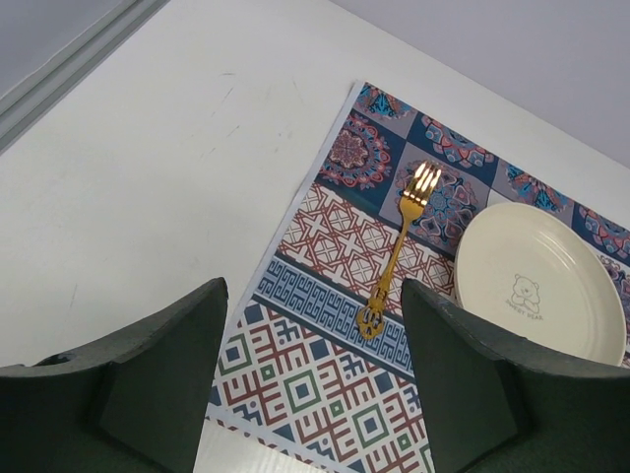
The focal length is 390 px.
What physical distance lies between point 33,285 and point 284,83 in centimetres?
31.4

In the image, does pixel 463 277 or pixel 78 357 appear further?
pixel 463 277

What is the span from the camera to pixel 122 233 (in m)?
0.31

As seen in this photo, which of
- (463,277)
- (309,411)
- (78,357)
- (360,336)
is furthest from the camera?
(463,277)

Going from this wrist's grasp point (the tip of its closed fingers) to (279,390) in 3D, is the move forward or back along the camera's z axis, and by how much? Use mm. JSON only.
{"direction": "forward", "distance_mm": 148}

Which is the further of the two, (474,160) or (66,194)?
(474,160)

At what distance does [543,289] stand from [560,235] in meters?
0.07

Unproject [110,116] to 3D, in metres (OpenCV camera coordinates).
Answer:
(-0.192, -0.116, 0.355)

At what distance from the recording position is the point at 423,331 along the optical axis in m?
0.12

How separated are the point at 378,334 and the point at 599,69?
1.454 feet

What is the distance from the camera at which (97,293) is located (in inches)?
11.36

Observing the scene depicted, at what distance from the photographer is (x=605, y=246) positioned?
1.561 ft

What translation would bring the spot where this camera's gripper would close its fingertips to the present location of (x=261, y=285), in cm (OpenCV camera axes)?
(-4.6, 1.9, 17.9)

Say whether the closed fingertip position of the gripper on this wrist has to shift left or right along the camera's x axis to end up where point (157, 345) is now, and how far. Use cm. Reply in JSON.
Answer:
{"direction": "left", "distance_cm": 3.5}

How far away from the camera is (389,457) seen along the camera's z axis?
11.83 inches

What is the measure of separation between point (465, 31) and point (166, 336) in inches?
21.69

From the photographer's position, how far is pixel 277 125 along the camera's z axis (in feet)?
1.33

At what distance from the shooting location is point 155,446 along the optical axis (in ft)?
0.28

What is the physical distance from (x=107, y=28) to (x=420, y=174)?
15.40 inches

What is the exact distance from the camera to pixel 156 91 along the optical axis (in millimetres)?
382

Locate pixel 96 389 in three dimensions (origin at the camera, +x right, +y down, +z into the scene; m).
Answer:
(-0.037, 0.024, 0.064)

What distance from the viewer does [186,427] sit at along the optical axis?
4.14 inches

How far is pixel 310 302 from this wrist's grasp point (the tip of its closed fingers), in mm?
189

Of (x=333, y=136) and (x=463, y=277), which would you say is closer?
(x=463, y=277)

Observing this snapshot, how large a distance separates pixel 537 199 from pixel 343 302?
302mm

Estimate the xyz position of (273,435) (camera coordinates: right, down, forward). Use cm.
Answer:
(-3.3, 14.2, 28.4)

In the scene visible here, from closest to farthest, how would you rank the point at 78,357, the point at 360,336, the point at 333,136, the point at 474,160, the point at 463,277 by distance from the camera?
the point at 78,357, the point at 360,336, the point at 463,277, the point at 333,136, the point at 474,160
